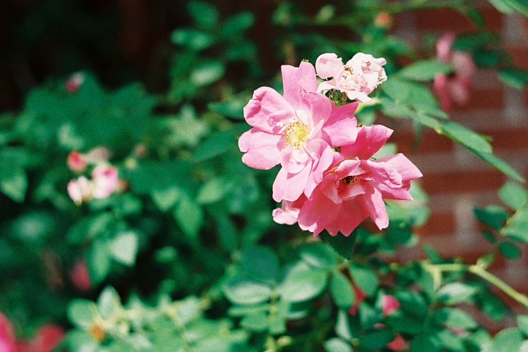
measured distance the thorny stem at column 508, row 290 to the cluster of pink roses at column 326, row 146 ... 20.6 centimetres
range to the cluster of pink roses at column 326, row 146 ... 49.9 centimetres
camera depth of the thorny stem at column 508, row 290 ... 63.9 centimetres
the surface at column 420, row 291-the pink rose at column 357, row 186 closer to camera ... the pink rose at column 357, row 186
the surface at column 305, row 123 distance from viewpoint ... 52.0 centimetres
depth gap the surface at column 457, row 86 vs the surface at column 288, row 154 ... 32.6 centimetres
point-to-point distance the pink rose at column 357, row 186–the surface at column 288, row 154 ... 4.0 centimetres
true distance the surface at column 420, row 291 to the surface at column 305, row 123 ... 19.4 centimetres
